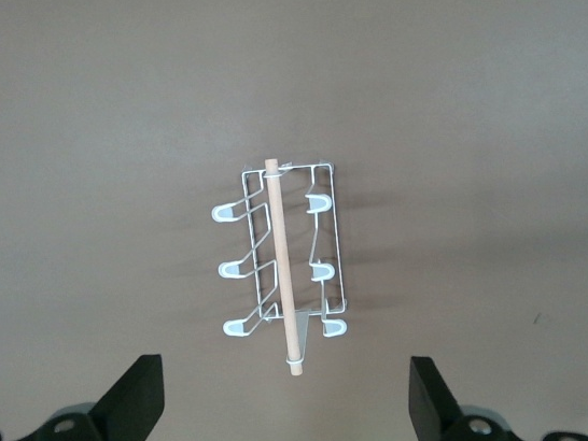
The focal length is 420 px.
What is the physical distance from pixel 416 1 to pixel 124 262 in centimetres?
58.3

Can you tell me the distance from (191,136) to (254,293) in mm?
258

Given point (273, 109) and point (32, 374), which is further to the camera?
point (32, 374)

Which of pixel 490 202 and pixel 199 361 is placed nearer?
pixel 490 202

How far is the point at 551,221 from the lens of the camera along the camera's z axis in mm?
604

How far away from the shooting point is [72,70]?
0.628 m

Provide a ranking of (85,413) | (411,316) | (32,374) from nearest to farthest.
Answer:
(85,413) < (411,316) < (32,374)

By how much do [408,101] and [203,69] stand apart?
30.2 centimetres

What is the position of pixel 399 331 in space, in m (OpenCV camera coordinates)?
(0.166, 0.176, 0.649)

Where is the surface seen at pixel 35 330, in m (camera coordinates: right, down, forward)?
(-0.425, 0.182, 0.698)

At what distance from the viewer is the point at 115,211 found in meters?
0.656

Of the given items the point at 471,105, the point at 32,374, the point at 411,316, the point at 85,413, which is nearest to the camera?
the point at 85,413

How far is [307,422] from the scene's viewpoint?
0.685m

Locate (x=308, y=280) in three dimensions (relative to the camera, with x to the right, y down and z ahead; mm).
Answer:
(23, 93, 647)

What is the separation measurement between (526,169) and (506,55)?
16.5cm

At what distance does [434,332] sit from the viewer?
0.644 meters

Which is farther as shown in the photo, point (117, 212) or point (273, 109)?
point (117, 212)

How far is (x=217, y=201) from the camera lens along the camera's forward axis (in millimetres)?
641

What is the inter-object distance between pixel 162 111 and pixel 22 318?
414 millimetres

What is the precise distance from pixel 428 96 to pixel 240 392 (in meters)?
0.548

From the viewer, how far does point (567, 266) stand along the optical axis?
0.612 meters

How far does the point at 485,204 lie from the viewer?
0.608 metres

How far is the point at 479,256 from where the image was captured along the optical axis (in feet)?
2.036
